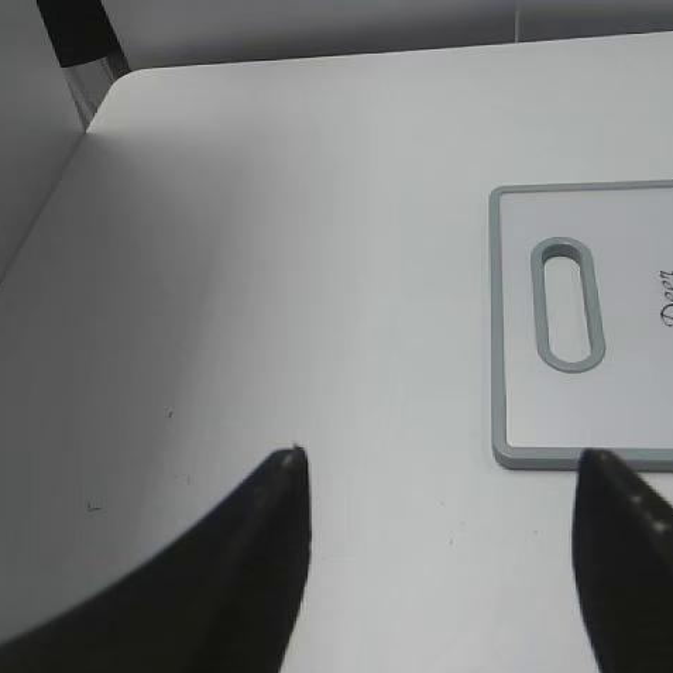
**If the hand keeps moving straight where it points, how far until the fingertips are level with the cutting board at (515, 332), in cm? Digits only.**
29.8

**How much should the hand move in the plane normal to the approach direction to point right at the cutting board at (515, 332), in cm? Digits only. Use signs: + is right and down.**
5.0, 8.7

